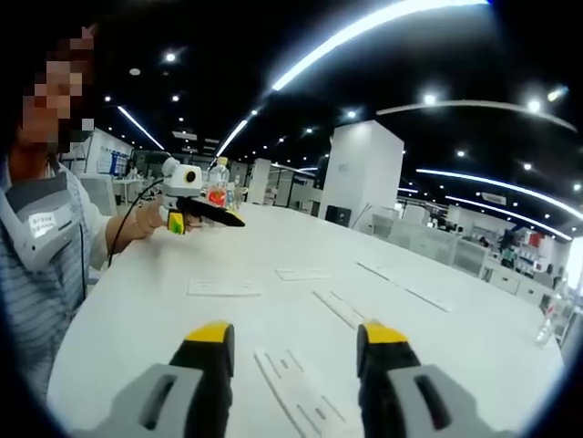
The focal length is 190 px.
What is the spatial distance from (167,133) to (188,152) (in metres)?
1.017

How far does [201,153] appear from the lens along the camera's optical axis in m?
5.376

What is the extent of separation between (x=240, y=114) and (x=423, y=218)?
3961 millimetres

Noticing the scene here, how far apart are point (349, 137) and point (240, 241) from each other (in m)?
3.250

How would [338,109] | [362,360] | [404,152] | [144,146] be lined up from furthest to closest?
[144,146]
[404,152]
[338,109]
[362,360]

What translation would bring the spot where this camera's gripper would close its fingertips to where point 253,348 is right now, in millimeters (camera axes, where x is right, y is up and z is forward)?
(-51, -59, 37)

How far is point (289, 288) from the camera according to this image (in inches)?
12.11

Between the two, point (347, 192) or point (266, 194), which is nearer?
point (347, 192)

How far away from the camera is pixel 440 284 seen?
443 millimetres

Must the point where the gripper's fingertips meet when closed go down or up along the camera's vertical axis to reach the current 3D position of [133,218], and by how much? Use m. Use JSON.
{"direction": "up", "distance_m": 0.088}

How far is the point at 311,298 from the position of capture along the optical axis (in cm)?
28.8

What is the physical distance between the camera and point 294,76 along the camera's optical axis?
1.842 meters

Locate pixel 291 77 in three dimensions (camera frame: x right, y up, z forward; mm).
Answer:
(-28, 1989, 1867)

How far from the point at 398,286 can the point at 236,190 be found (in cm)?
60.9

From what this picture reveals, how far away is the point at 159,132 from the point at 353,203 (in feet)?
19.360

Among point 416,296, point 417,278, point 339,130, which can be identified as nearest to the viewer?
point 416,296

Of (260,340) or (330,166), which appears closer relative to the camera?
(260,340)

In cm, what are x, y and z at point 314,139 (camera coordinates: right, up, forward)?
(52.2, 227.2, 426.5)

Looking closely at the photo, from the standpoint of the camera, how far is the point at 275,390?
0.118 metres

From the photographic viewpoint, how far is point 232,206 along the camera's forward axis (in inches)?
26.12

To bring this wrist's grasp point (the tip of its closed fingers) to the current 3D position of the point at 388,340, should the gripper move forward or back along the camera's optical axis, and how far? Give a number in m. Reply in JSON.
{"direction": "back", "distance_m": 0.052}

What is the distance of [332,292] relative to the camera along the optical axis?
0.321 metres

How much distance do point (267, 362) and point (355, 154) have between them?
3278 millimetres

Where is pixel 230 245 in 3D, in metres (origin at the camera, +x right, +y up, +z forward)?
(-0.158, -0.030, 0.464)

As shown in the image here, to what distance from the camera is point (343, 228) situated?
126.7cm

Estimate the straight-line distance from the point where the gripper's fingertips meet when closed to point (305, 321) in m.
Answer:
0.116

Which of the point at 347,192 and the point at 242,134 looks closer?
the point at 347,192
